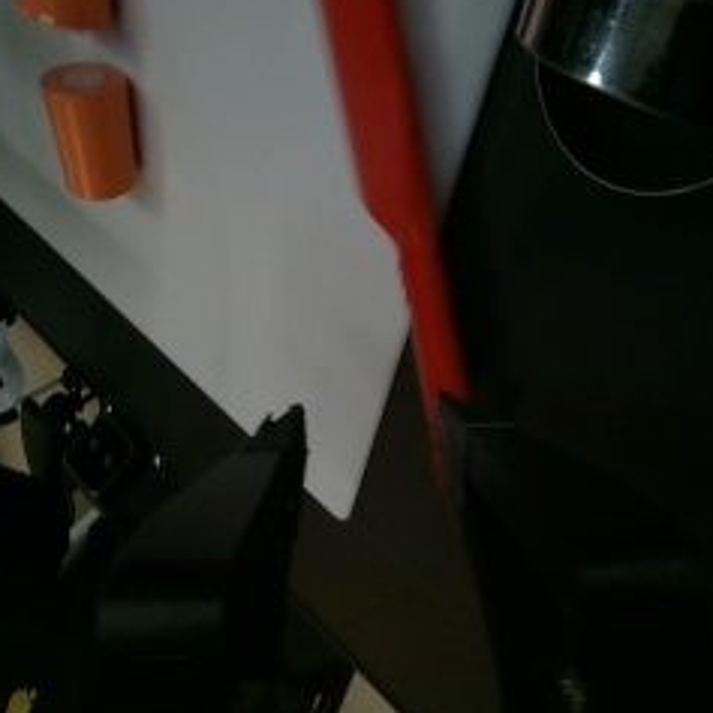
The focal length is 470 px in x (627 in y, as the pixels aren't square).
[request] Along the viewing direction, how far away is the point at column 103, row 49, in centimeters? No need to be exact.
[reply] Roughly 23 centimeters.
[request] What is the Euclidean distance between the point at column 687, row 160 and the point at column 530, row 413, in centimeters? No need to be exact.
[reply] Roughly 7 centimeters.
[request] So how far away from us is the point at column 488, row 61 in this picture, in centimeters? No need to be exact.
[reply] Roughly 14 centimeters.
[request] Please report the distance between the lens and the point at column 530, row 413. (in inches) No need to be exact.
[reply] Roughly 7 inches.
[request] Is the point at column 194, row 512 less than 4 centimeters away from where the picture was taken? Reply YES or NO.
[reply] NO.
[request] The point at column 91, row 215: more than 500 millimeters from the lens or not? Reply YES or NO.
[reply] NO.
